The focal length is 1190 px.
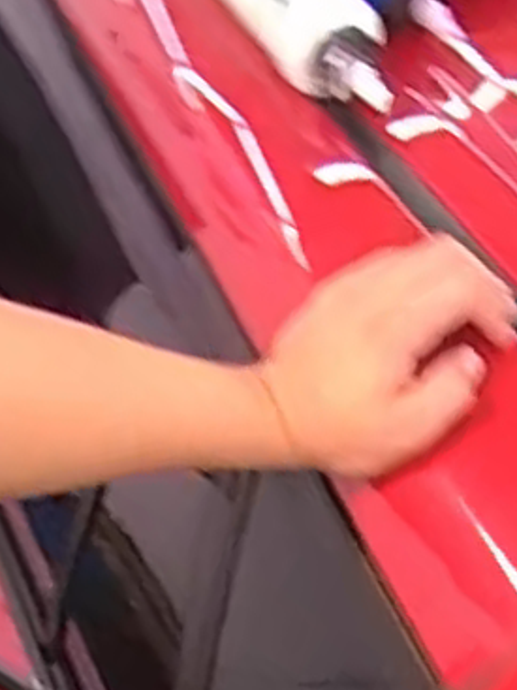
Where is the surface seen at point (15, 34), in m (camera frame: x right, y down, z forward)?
(-0.213, -0.271, 1.113)

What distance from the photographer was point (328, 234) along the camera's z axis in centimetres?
86.6

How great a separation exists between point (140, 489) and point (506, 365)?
706 millimetres

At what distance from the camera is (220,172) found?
0.855 m

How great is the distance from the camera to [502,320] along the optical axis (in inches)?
23.89

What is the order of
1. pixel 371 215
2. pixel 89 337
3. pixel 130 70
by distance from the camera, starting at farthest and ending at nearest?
1. pixel 130 70
2. pixel 371 215
3. pixel 89 337

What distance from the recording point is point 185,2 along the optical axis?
103.5 cm

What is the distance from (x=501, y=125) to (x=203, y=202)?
218 millimetres

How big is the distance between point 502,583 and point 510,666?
56 millimetres

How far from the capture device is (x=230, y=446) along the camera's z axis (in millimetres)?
570

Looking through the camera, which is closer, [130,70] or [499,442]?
[499,442]

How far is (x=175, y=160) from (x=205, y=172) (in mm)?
45

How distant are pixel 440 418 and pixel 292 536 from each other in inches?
26.05

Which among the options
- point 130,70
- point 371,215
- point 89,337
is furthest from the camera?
point 130,70

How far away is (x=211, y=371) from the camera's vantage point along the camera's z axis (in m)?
0.573

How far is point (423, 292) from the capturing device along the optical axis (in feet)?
1.886

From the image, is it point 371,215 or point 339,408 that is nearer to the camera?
point 339,408

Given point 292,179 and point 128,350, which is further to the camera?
point 292,179

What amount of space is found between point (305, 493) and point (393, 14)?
0.524m

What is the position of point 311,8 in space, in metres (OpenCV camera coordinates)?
(0.032, -0.199, 0.742)

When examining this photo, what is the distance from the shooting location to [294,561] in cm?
120.8

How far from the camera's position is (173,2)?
1.040m

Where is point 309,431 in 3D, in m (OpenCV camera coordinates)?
(0.025, 0.043, 0.586)
